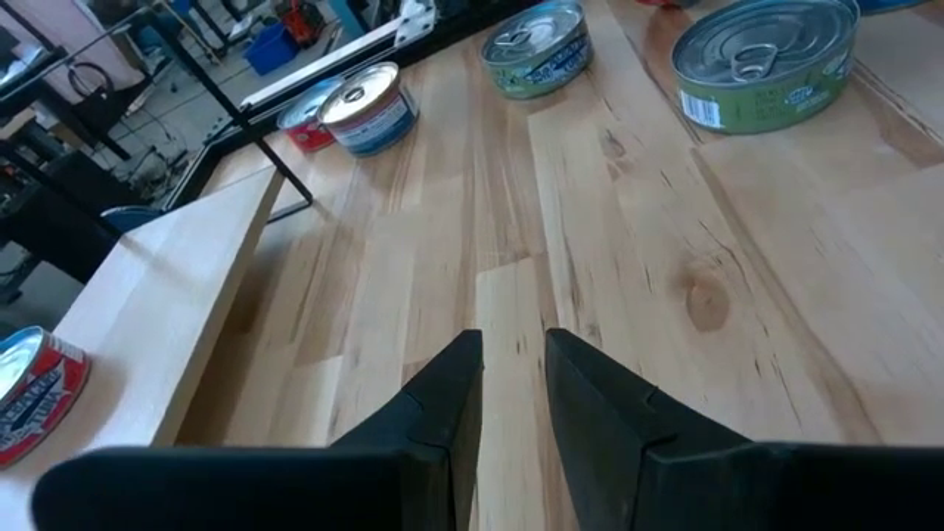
[request] If they were exactly equal in size, which would fill less of the frame: the green-labelled can near (761, 56) or the silver-lidded can near (539, 49)?
A. the green-labelled can
B. the silver-lidded can
[reply] B.
[request] If the green-labelled can near (761, 56)'s image x-coordinate (increasing rightward) were mistakenly reported using the silver-lidded can near (539, 49)'s, would the value be too large or too small?
A. too small
B. too large
[reply] A.
[request] As the wrist camera sees it, which direction, right or left, brings the gripper toward contact with the green-labelled can near (761, 56)?
A. left
B. right
[reply] B.
[request] For someone facing the lens head-on, which arm, left or right, would have to reach across their body to touch the red-labelled tin near (44, 366)?
A. right
B. left
[reply] B.
[request] If the camera moved only as far as the silver-lidded can near (539, 49) is away, would it still fall short of the green-labelled can near (761, 56)?
A. no
B. yes
[reply] A.
